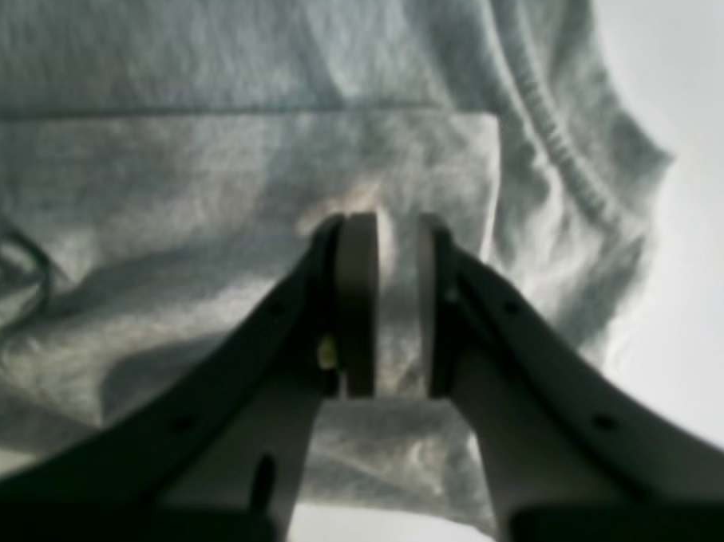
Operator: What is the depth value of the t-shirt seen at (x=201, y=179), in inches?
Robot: Estimated at 5.5 in.
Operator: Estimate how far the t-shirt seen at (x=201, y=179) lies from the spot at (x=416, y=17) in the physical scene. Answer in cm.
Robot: It comes to 8.6 cm.
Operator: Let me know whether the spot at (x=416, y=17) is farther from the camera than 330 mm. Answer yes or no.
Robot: no
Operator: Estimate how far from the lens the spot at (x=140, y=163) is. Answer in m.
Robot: Approximately 0.142 m.
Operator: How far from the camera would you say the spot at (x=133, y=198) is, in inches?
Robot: Close to 5.7 in.
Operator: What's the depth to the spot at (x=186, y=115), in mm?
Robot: Around 140 mm.
